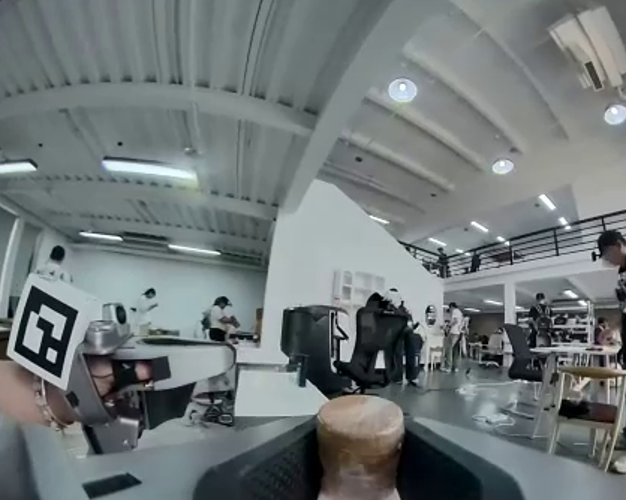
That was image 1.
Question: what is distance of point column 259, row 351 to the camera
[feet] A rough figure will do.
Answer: 8

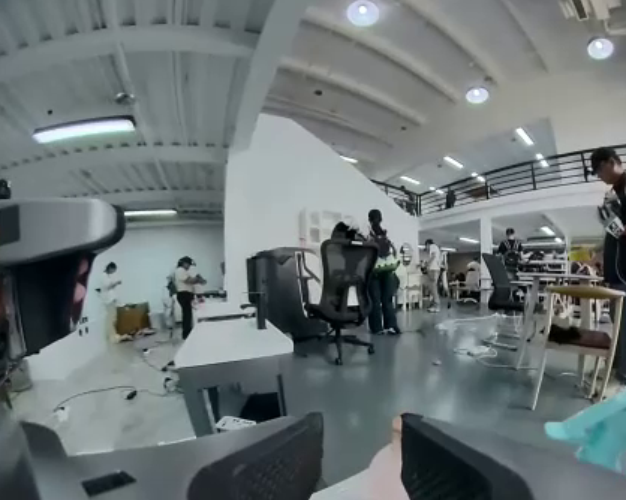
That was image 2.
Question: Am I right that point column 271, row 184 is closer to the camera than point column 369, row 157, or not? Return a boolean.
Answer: true

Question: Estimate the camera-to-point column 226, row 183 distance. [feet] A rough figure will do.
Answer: 9

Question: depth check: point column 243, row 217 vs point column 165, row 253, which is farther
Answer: point column 165, row 253

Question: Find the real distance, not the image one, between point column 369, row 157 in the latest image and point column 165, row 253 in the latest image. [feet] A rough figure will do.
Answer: 24

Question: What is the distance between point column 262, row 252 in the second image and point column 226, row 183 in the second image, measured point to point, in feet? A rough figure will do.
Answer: 3

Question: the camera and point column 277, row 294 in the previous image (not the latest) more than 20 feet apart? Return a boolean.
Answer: false

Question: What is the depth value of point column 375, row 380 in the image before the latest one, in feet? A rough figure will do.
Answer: 5

